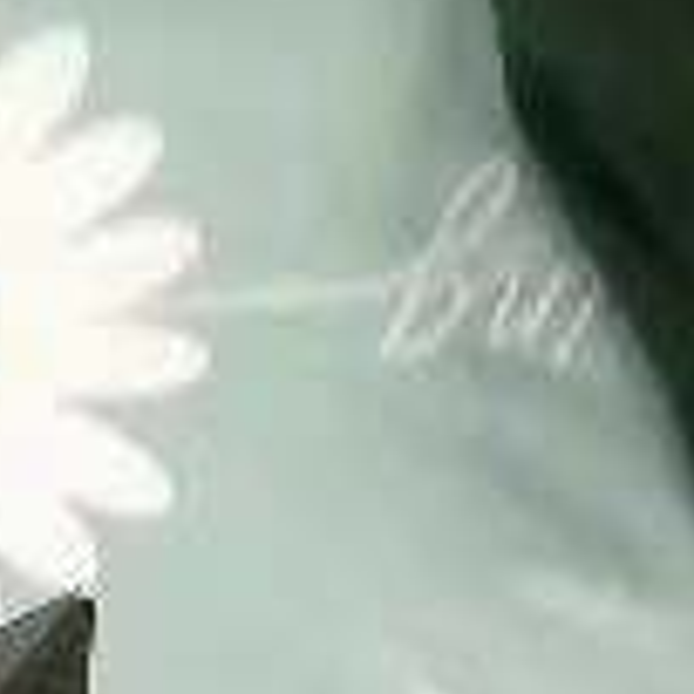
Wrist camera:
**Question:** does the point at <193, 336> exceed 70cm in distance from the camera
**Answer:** no

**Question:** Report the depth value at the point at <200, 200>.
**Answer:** 28.6cm

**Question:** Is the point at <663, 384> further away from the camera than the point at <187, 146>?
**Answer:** yes

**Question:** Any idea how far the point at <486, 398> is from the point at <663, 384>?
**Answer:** 4.0cm

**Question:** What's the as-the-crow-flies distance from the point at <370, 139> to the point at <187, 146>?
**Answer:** 3.5cm

